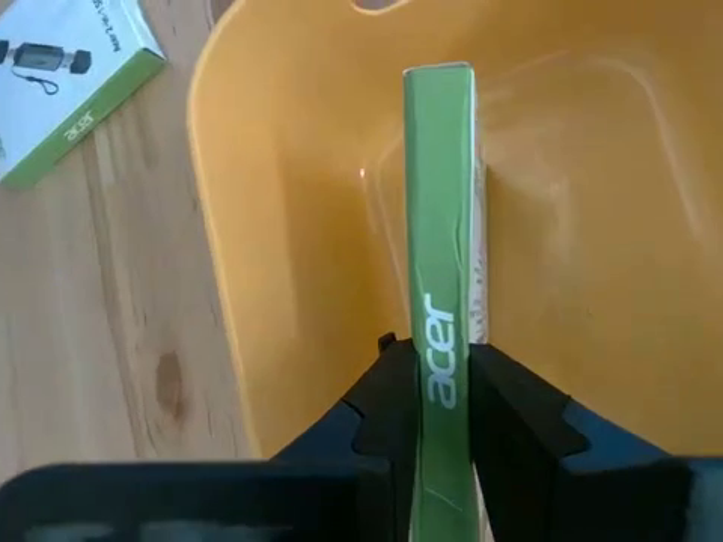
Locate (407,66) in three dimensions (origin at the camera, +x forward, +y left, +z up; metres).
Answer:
(0.159, -0.015, 0.067)

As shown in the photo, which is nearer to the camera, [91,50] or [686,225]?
[686,225]

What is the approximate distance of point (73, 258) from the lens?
261 mm

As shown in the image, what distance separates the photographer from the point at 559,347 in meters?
0.157

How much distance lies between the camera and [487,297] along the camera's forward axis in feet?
0.551

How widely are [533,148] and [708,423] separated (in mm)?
102

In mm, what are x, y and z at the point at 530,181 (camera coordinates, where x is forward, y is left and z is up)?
(163, -58, 31)

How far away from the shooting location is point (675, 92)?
0.143 meters

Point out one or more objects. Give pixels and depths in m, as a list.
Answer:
- green-edged box (439, 226): 0.089 m

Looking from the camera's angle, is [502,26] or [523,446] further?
[502,26]

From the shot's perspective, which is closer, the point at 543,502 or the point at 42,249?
the point at 543,502

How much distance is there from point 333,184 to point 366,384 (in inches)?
4.13

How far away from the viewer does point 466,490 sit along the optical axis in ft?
0.289

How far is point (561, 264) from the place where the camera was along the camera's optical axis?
6.21 inches

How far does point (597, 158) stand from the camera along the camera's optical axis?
0.504 ft

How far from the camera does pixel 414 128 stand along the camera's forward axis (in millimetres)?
90

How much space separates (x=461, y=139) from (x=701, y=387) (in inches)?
4.52

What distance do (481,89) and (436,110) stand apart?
3.64 inches
